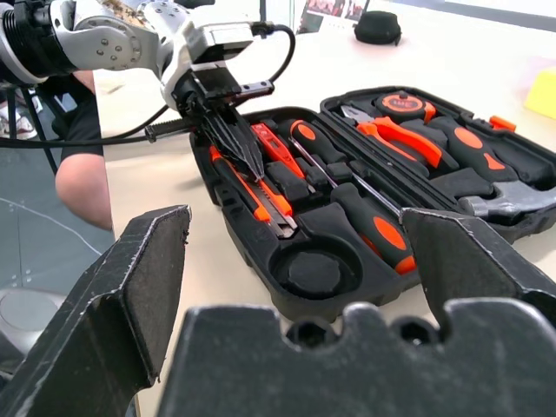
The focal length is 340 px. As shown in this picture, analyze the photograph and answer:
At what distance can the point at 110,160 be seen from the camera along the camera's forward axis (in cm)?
35.1

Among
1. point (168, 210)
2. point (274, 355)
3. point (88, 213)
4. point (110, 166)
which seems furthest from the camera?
point (88, 213)

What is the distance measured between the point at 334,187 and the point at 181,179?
0.474 feet

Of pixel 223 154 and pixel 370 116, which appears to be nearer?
pixel 223 154

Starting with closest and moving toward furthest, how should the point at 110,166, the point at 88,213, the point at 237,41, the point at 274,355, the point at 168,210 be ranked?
the point at 274,355, the point at 168,210, the point at 237,41, the point at 110,166, the point at 88,213

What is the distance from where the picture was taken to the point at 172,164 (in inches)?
13.57

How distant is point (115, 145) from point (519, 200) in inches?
15.10

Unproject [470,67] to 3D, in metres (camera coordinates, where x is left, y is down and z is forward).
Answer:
(-0.328, -0.235, 0.580)

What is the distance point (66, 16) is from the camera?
28.3 cm

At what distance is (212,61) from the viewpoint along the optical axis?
28.8 centimetres

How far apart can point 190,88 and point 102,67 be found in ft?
0.32

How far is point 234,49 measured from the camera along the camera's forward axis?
0.903ft

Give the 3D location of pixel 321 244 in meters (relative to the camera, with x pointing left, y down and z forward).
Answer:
(-0.031, 0.026, 0.234)

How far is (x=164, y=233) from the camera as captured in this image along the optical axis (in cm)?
8.1

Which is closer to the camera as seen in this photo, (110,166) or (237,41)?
(237,41)

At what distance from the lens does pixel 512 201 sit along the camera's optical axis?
0.26 m

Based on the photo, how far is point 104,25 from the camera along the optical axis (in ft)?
0.93

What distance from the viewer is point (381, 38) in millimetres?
694

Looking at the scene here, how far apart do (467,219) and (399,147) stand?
0.892 feet

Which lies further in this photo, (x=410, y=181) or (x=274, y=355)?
(x=410, y=181)

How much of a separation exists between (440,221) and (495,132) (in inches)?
12.43

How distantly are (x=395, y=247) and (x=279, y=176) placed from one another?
0.11 metres

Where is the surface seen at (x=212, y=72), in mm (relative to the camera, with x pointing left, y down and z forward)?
(54, -113, 290)
